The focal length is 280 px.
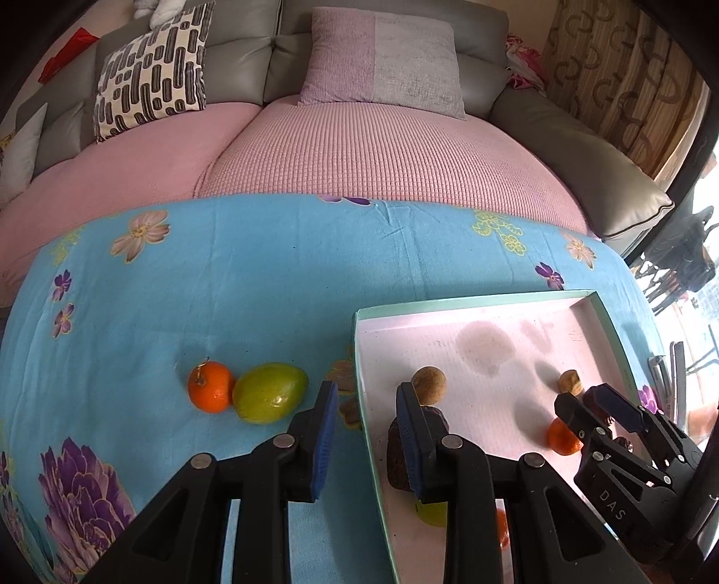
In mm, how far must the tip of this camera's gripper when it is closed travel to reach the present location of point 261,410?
69

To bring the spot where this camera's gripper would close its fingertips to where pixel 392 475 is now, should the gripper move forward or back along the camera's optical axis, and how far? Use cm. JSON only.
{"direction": "forward", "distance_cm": 1.9}

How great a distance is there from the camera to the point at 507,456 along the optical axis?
6.81 inches

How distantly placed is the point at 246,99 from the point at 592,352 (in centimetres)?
97.7

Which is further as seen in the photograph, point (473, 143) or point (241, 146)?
point (473, 143)

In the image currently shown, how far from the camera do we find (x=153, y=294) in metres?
0.202

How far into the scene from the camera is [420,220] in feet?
0.959

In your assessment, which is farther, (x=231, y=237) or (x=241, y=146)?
(x=241, y=146)

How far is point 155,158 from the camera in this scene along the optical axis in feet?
1.096

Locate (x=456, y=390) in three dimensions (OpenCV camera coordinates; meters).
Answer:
(0.071, 0.056, 0.198)

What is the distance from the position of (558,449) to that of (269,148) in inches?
20.47

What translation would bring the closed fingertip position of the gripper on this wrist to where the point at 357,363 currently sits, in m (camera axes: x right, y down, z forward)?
(-0.004, -0.006, 0.039)

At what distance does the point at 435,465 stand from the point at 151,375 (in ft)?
0.707

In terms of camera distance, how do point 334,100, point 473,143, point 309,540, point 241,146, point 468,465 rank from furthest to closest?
1. point 334,100
2. point 473,143
3. point 241,146
4. point 309,540
5. point 468,465

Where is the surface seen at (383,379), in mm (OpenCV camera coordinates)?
(14, 45, 196)

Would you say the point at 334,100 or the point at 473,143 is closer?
the point at 473,143

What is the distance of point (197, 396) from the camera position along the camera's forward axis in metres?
0.151

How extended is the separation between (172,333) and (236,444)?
4.24 inches

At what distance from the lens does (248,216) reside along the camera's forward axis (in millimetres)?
262

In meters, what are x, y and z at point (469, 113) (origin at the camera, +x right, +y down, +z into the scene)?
(0.330, -0.641, 0.648)

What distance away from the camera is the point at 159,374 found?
171 mm

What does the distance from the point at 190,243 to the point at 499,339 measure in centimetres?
31.5

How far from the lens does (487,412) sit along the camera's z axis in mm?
191

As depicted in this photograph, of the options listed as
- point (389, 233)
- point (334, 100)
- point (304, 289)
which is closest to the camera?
point (304, 289)

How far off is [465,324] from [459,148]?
1.213ft

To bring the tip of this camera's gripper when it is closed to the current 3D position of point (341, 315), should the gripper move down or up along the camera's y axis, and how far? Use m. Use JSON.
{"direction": "up", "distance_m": 0.036}

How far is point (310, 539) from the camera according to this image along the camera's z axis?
132mm
